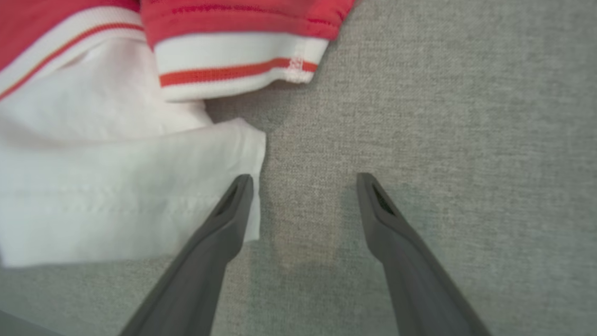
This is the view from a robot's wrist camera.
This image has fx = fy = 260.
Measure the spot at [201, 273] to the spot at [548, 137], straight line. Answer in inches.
Approximately 5 inches
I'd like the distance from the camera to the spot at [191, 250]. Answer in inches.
Approximately 3 inches
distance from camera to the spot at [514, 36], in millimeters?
Approximately 98 millimeters
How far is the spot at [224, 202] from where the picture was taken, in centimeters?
Approximately 9 centimeters
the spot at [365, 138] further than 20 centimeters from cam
No
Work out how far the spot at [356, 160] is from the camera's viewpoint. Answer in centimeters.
Approximately 11 centimeters
